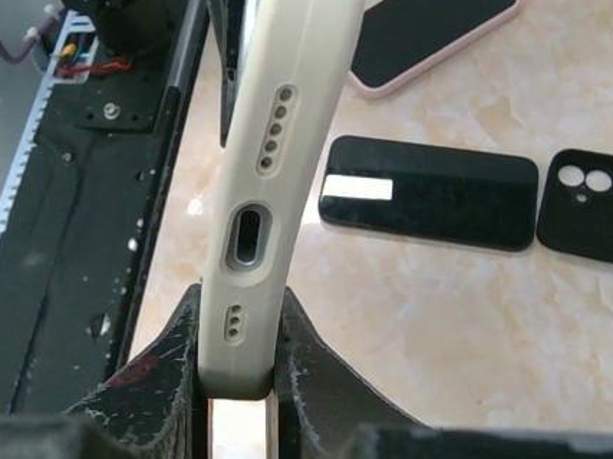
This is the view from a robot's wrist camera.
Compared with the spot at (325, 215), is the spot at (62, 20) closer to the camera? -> No
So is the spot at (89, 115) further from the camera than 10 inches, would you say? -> Yes
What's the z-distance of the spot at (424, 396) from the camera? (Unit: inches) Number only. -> 15.7
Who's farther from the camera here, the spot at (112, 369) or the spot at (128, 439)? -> spot at (112, 369)
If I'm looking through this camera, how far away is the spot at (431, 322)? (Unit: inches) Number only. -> 16.4
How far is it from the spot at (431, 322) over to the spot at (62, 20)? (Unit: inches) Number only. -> 17.0
